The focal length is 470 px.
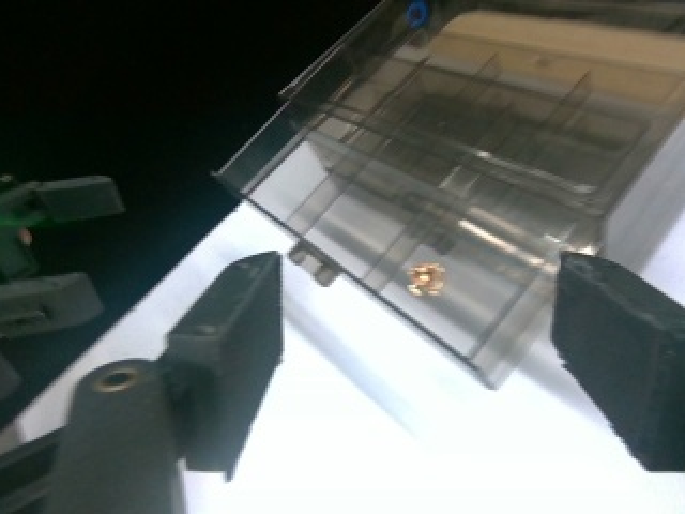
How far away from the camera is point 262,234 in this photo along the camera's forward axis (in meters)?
0.42

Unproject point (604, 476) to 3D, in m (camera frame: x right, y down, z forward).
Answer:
(0.126, 0.105, 0.213)

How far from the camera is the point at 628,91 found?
10.25 inches

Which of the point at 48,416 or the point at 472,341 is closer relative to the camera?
the point at 472,341

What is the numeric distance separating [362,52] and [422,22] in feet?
0.18

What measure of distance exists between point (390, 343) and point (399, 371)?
0.068ft

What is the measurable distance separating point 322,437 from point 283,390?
46 millimetres

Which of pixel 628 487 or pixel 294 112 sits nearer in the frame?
pixel 628 487

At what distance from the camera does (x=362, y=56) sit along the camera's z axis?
1.100 ft

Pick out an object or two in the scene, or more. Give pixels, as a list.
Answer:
- drawer [437, 215]
- bead [427, 279]

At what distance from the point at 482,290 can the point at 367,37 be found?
19.6 centimetres

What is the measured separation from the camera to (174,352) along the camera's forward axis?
0.07 metres

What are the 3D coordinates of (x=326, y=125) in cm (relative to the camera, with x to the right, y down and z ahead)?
(-1.0, -9.0, 31.9)

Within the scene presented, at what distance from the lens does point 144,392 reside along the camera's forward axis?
6.8 centimetres

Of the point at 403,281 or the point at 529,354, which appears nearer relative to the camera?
the point at 529,354

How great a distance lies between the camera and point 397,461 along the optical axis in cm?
26.2

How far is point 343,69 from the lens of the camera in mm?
333

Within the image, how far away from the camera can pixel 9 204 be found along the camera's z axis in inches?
10.83
